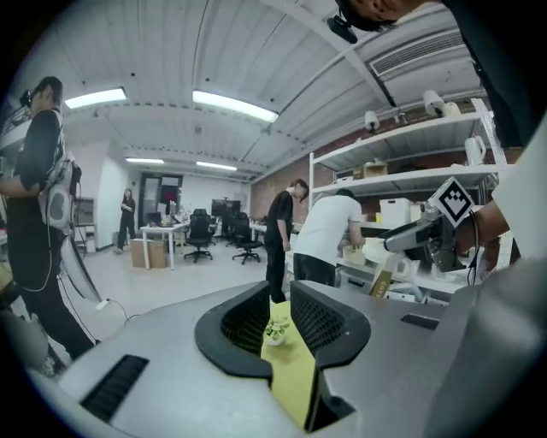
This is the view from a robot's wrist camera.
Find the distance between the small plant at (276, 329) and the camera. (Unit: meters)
0.28 metres
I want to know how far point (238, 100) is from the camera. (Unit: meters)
1.30 metres
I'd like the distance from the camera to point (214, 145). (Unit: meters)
2.99 metres
